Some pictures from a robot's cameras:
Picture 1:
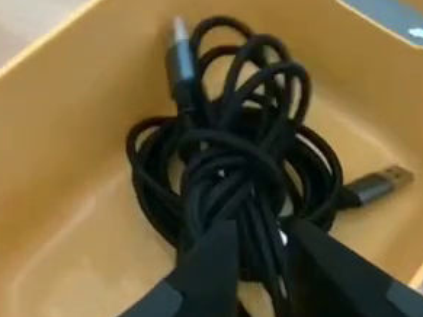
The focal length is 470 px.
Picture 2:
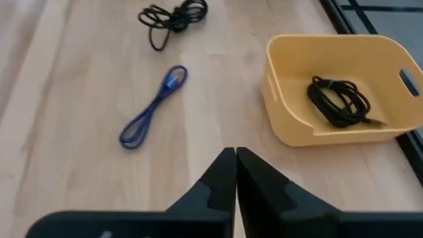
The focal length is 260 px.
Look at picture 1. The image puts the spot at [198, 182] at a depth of 166 mm.
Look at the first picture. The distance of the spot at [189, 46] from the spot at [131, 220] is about 78 mm.
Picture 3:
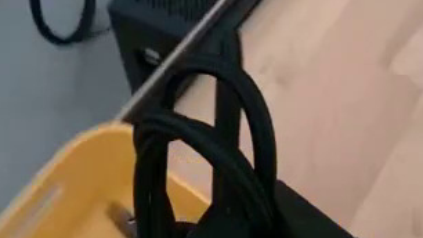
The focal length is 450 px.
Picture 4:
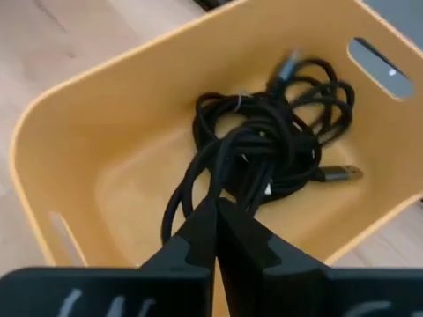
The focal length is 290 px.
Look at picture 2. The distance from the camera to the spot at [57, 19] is 437 mm.
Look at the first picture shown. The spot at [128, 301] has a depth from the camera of 190 mm.
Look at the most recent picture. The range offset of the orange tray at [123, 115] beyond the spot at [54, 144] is 26 mm.
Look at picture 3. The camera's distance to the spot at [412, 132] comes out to 334 mm.
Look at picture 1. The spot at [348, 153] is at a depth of 217 mm.
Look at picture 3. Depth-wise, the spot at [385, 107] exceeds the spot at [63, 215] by 75 mm.
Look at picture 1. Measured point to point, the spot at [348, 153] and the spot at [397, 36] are 56 mm apart.
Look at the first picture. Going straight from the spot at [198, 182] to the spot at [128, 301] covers 62 mm.
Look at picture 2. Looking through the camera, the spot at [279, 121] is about 326 mm away.
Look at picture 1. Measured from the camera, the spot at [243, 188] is 165 mm away.
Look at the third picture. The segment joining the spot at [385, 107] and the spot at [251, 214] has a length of 287 mm.
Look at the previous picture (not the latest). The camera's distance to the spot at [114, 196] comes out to 302 mm.
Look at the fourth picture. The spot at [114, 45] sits 242 mm from the camera.
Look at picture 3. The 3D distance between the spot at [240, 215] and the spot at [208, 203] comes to 193 mm.
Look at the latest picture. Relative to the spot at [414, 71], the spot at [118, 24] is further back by 88 mm.
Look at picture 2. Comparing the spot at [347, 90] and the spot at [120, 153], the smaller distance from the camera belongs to the spot at [120, 153].
